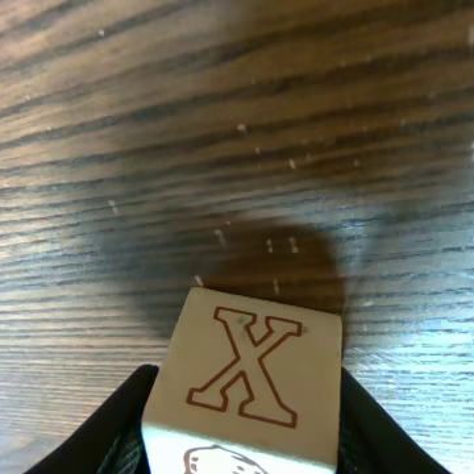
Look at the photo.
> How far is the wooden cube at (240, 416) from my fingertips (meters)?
The fingertips are 0.026 meters from the wooden cube at (240, 416).
